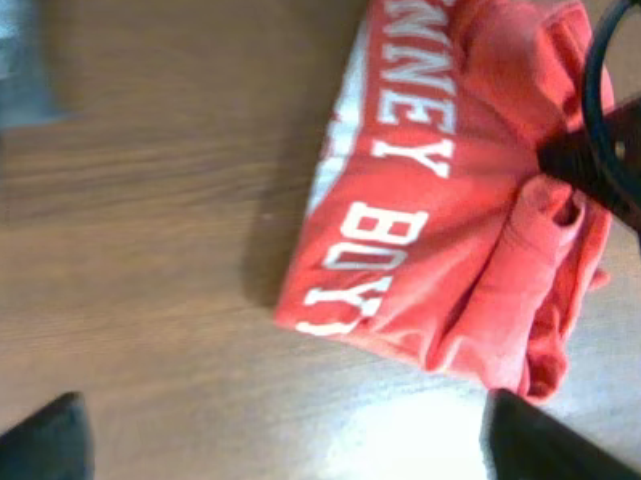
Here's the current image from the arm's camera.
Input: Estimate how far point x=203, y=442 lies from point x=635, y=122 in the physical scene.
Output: ~0.261 metres
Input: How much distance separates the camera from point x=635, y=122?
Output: ~0.215 metres
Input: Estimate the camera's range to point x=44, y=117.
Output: ~0.253 metres
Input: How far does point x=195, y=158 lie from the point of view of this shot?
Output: ~0.288 metres
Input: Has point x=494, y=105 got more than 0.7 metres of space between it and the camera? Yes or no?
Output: no
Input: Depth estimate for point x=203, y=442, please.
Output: ~0.289 metres
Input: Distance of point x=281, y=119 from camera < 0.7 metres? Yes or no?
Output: yes
